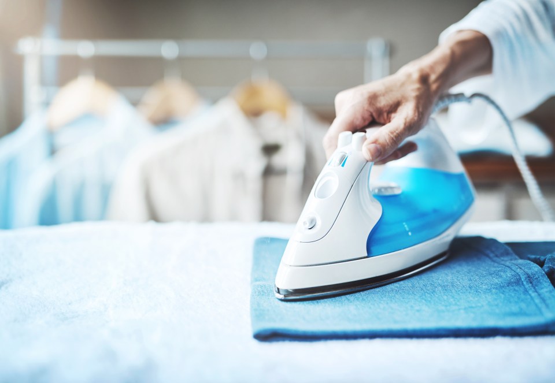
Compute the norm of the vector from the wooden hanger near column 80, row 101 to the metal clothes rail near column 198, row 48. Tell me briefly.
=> Best guess: 0.48 meters.
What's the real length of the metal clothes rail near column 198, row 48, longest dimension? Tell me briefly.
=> Around 1.13 meters, longest side.
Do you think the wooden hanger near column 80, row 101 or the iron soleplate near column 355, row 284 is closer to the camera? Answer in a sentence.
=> The iron soleplate is nearer the lens.
